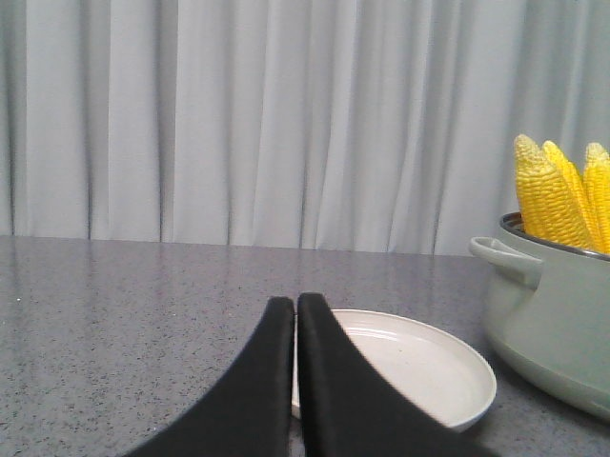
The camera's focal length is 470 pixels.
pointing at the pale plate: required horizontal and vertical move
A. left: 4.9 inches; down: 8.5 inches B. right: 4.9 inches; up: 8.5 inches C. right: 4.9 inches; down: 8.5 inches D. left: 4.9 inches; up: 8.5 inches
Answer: C. right: 4.9 inches; down: 8.5 inches
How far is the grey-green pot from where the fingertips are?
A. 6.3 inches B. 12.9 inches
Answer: B. 12.9 inches
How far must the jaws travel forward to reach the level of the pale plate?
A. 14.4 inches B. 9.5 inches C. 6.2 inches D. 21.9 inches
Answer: B. 9.5 inches
